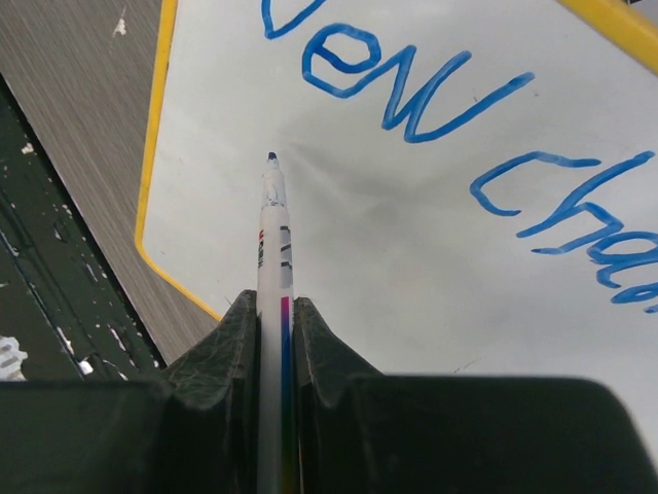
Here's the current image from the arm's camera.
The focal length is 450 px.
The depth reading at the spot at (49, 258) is 331 millimetres.
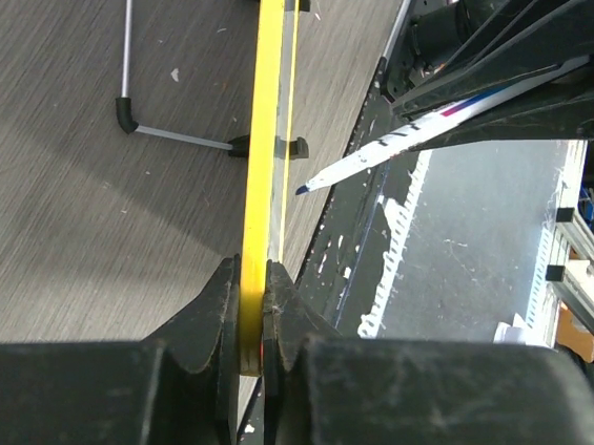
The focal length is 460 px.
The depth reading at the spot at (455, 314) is 610 millimetres.
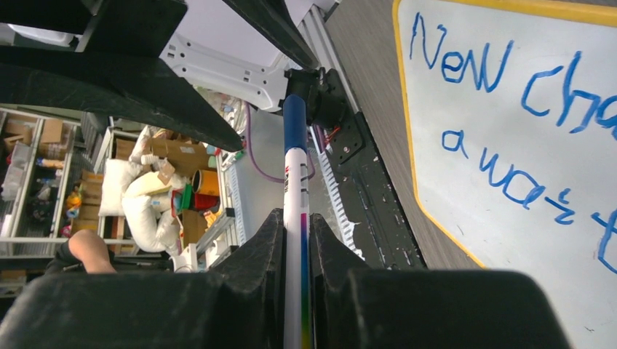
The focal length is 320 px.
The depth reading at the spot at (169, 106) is 164 millimetres.
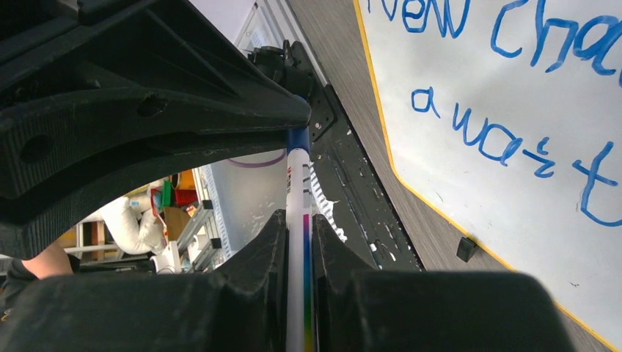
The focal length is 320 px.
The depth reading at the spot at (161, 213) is 2812 millimetres.
